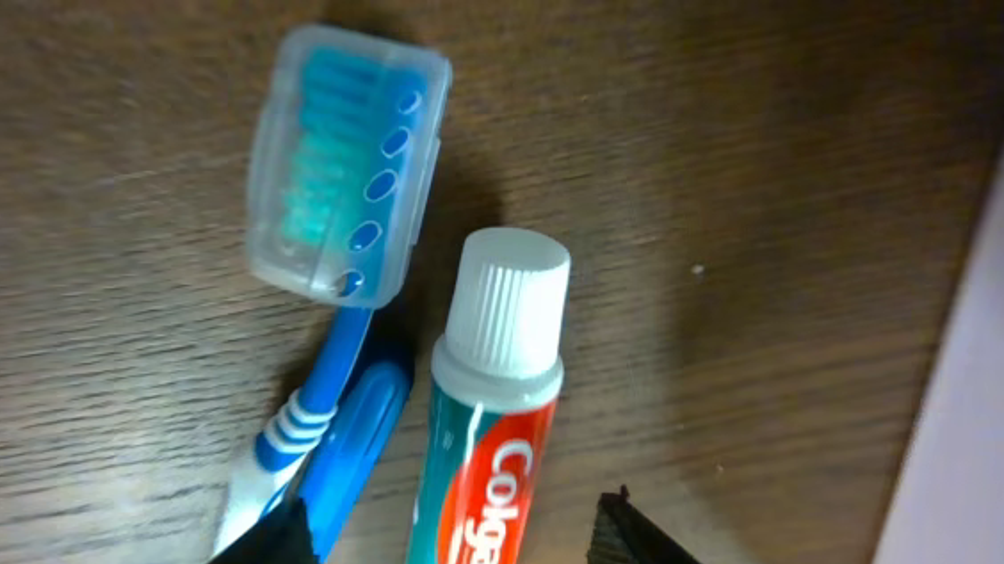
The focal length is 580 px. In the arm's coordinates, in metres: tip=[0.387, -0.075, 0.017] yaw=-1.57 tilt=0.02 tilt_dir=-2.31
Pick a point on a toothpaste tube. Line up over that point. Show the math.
Toothpaste tube: pixel (483, 490)
Where the gripper would land: (452, 505)
Gap right in the image ≈ 0.005 m
Gap up in the image ≈ 0.004 m
Image right, in the arm's axes = (cos(yaw), sin(yaw)) = (cos(-1.57), sin(-1.57)) = (0.001, -1.000)
Image up, in the arm's axes = (-sin(yaw), cos(yaw)) = (1.000, 0.001)
Move = gap right × image right + gap up × image up = 0.005 × (0.001, -1.000) + 0.004 × (1.000, 0.001) = (0.004, -0.005) m
New position = tip + move = (0.387, -0.075) + (0.004, -0.005) = (0.391, -0.080) m
Length of the move = √(0.004² + (-0.005)²) = 0.006 m
Lined up before moving (within 0.02 m)? 0.006 < 0.02, so yes
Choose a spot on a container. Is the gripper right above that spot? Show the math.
Container: pixel (976, 427)
Where the gripper would land: (452, 505)
Gap right in the image ≈ 0.109 m
Gap up in the image ≈ 0.001 m
Image right, in the arm's axes = (cos(yaw), sin(yaw)) = (cos(-1.57), sin(-1.57)) = (0.001, -1.000)
Image up, in the arm's axes = (-sin(yaw), cos(yaw)) = (1.000, 0.001)
Move = gap right × image right + gap up × image up = 0.109 × (0.001, -1.000) + 0.001 × (1.000, 0.001) = (0.001, -0.109) m
New position = tip + move = (0.387, -0.075) + (0.001, -0.109) = (0.388, -0.184) m
Length of the move = √(0.001² + (-0.109)²) = 0.109 m
Lined up (within 0.02 m)? 0.109 ≥ 0.02, so no
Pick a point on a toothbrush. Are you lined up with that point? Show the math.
Toothbrush: pixel (340, 169)
Where the gripper would land: (452, 505)
Gap right in the image ≈ -0.015 m
Gap up in the image ≈ 0.056 m
Image right, in the arm's axes = (cos(yaw), sin(yaw)) = (cos(-1.57), sin(-1.57)) = (0.001, -1.000)
Image up, in the arm's axes = (-sin(yaw), cos(yaw)) = (1.000, 0.001)
Move = gap right × image right + gap up × image up = -0.015 × (0.001, -1.000) + 0.056 × (1.000, 0.001) = (0.056, 0.015) m
New position = tip + move = (0.387, -0.075) + (0.056, 0.015) = (0.443, -0.060) m
Length of the move = √(0.056² + 0.015²) = 0.058 m
Lined up (within 0.02 m)? 0.058 ≥ 0.02, so no
